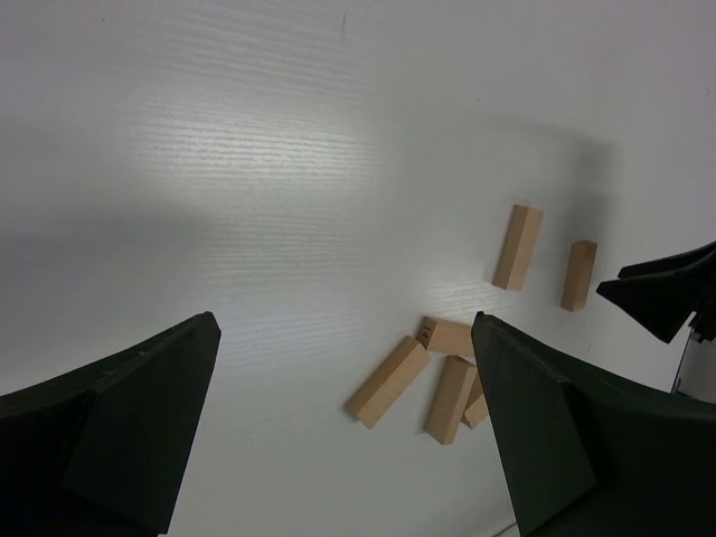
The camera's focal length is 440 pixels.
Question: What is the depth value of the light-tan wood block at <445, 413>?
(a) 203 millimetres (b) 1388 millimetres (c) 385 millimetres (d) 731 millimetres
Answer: (c)

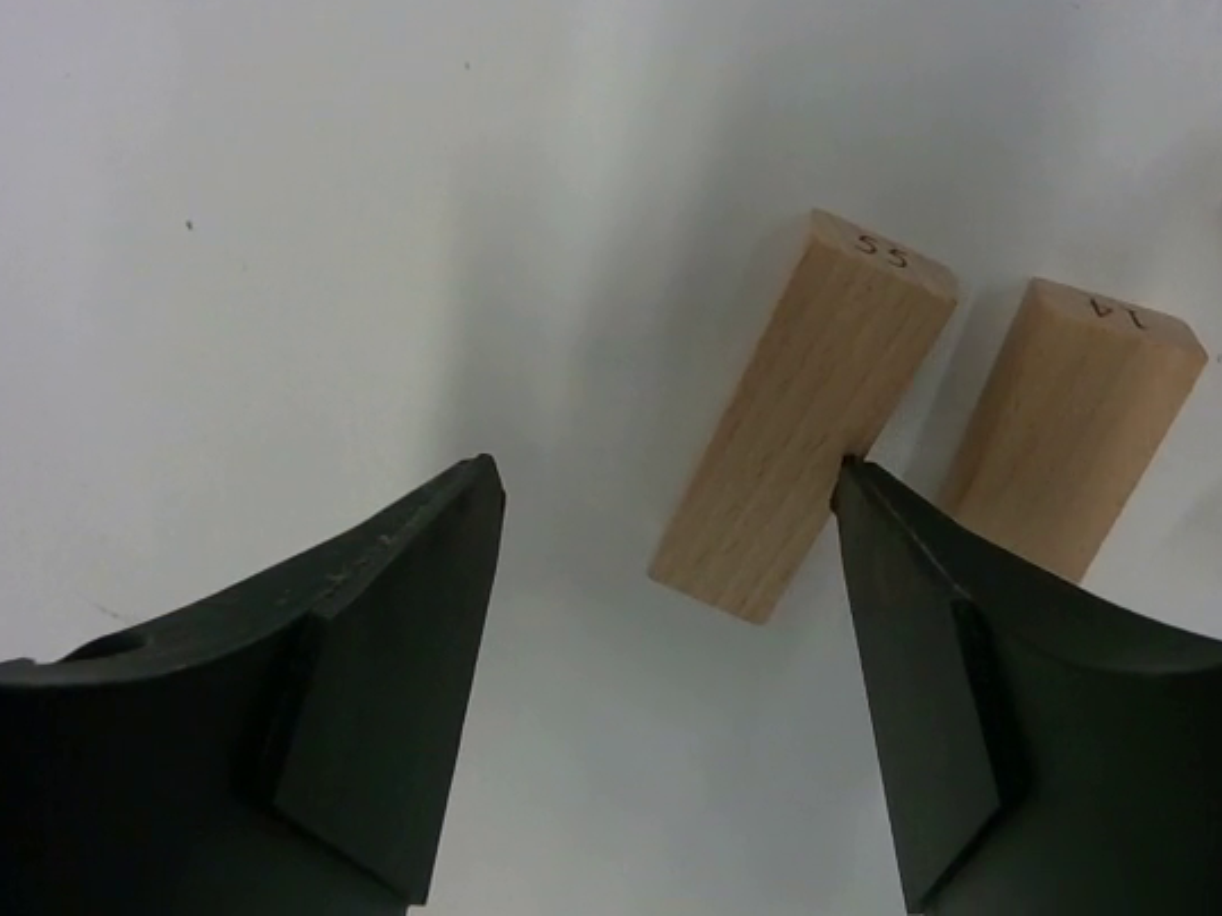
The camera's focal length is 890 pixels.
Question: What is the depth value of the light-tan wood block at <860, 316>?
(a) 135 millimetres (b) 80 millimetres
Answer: (a)

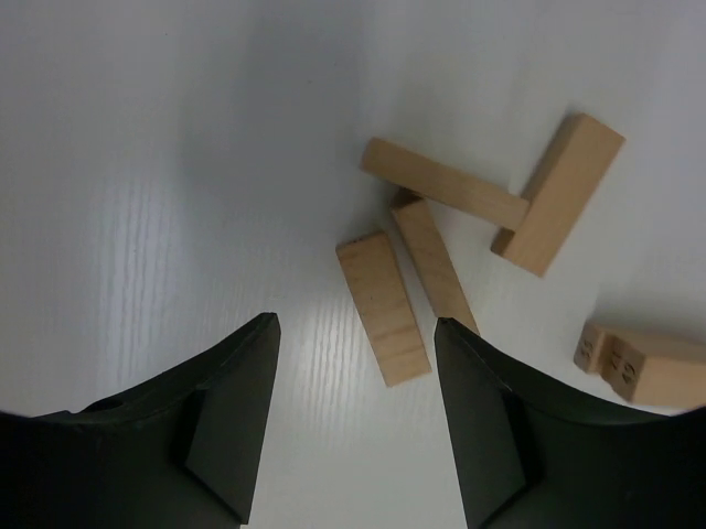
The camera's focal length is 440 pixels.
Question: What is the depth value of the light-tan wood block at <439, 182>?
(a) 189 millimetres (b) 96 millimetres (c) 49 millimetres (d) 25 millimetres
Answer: (a)

